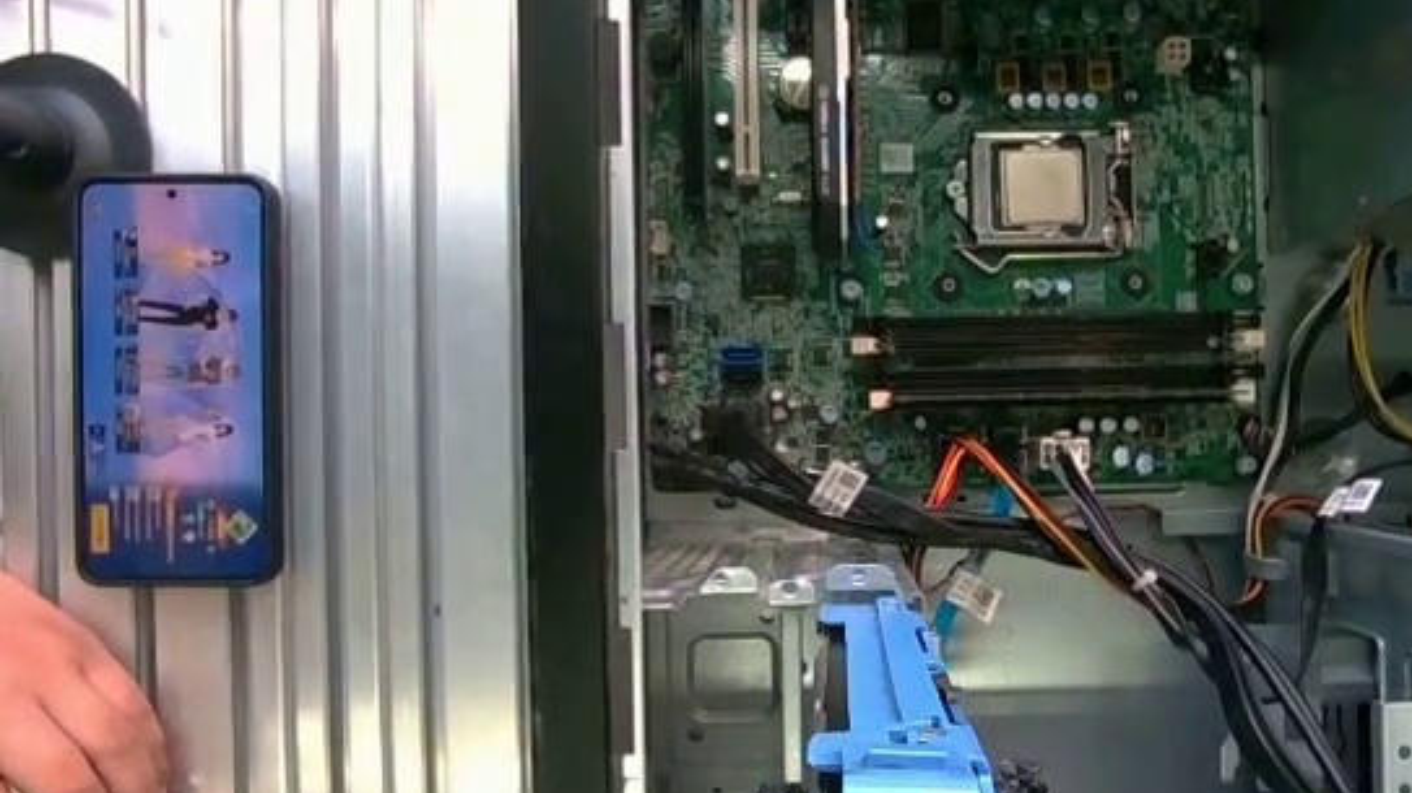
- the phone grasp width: 8 centimeters
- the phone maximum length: 16 centimeters
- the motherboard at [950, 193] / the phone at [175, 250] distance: 31 centimeters
